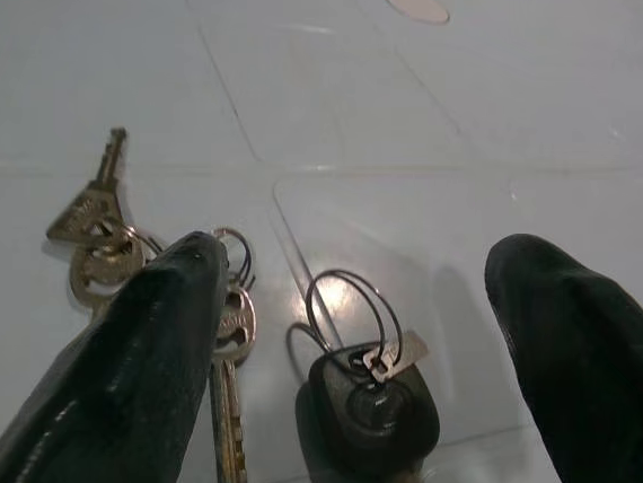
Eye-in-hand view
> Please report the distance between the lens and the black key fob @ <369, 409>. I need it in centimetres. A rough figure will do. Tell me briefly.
Estimated at 12 centimeters.
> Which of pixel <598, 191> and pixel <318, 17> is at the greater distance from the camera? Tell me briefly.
Pixel <318, 17> is deeper.
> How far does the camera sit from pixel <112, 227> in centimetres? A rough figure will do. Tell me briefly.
I'd estimate 14 centimeters.
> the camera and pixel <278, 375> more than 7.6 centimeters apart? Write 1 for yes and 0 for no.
1
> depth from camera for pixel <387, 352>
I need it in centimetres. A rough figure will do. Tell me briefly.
I'd estimate 13 centimeters.
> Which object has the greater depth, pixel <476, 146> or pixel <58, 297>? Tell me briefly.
Probably pixel <476, 146>.
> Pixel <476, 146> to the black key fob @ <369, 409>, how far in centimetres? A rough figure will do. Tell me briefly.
It comes to 15 centimeters.
